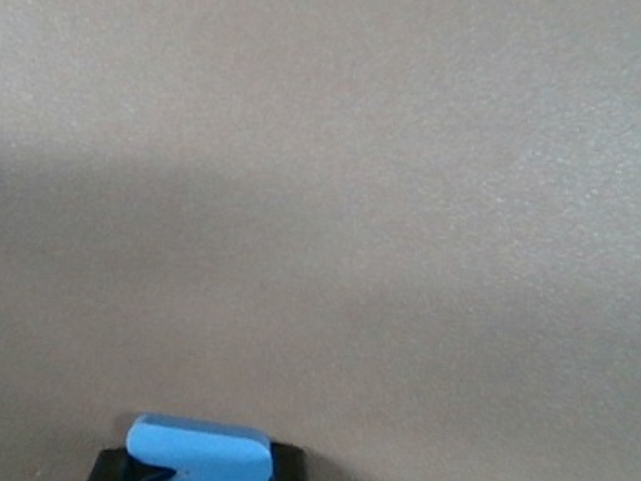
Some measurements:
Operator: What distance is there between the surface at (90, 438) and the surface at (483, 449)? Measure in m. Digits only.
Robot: 0.088
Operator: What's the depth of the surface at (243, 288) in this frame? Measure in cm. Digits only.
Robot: 15.6
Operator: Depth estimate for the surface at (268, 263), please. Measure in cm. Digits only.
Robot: 15.6
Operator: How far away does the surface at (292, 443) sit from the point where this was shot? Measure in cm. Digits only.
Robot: 15.8
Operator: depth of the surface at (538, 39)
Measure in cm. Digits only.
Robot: 15.6
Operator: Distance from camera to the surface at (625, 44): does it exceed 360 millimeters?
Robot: no
